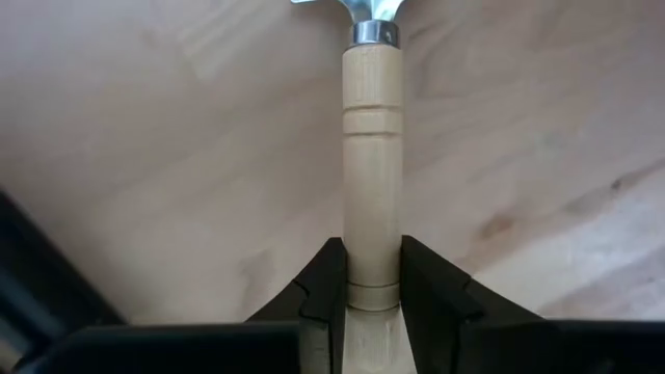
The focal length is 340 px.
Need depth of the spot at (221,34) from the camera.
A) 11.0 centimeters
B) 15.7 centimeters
A)
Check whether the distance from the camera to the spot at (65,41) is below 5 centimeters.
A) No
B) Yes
A)
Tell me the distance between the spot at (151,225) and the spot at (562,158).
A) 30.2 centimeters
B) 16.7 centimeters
B)
